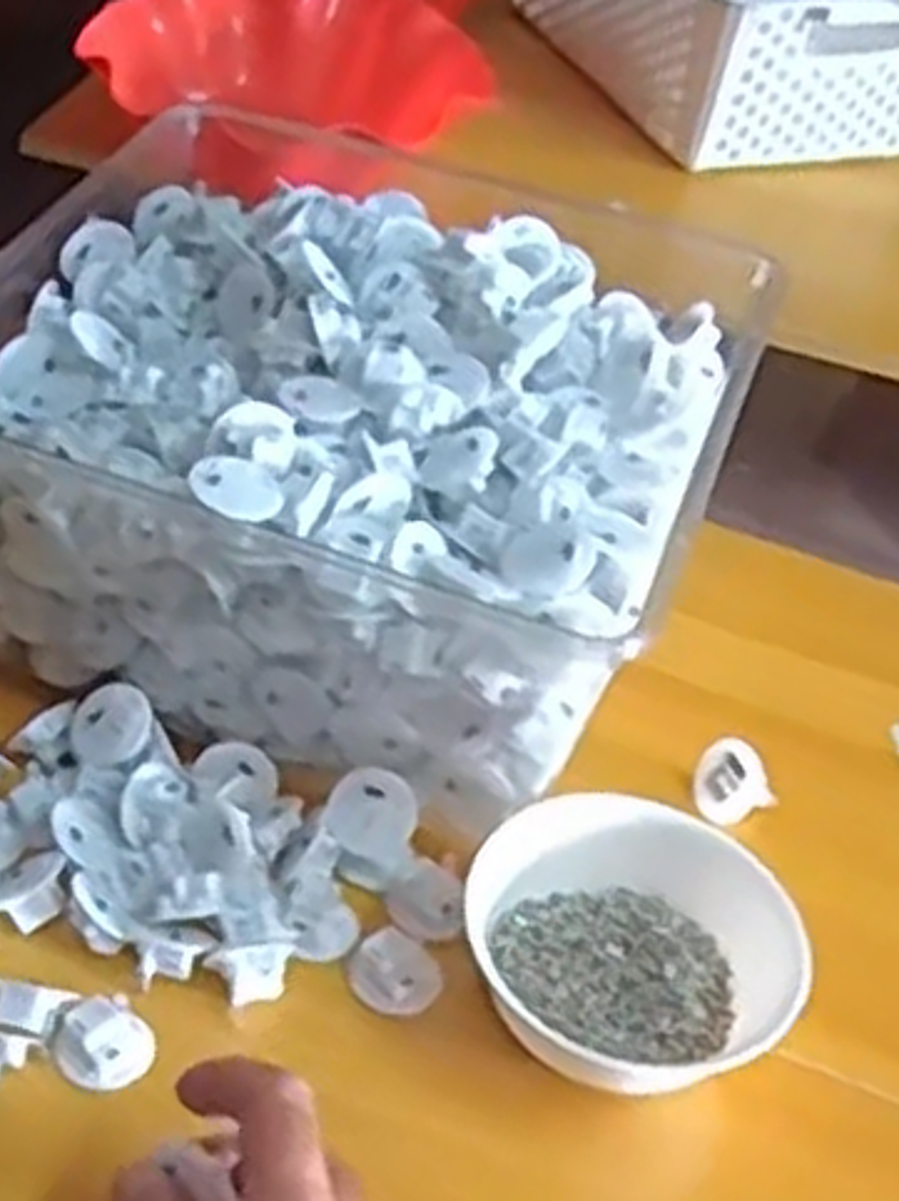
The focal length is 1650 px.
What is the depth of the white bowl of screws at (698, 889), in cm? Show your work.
Endpoints: (465, 938), (810, 941)
Actual size ~ 12.6 cm
Apparent size = sqrt((810 - 465)**2 + (941 - 938)**2) = 345 px
Depth = focal length * actual size / apparent size = 1650 * 12.6 / 345 = 60.3 cm
